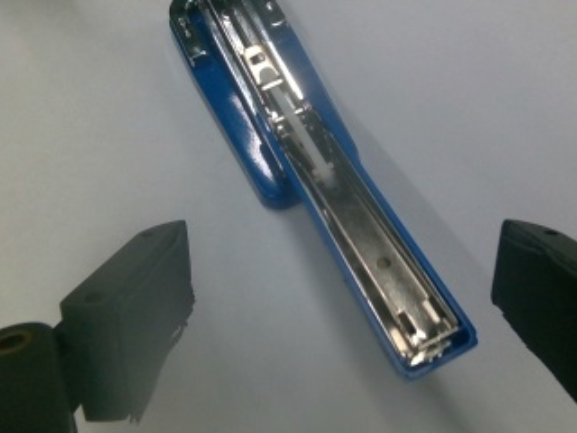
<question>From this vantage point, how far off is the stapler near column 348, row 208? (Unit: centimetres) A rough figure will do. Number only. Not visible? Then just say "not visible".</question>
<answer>13</answer>
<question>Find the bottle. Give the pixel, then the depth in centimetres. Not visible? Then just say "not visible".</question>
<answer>not visible</answer>
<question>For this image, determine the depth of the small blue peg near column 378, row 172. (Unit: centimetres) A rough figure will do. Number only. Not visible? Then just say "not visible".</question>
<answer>not visible</answer>
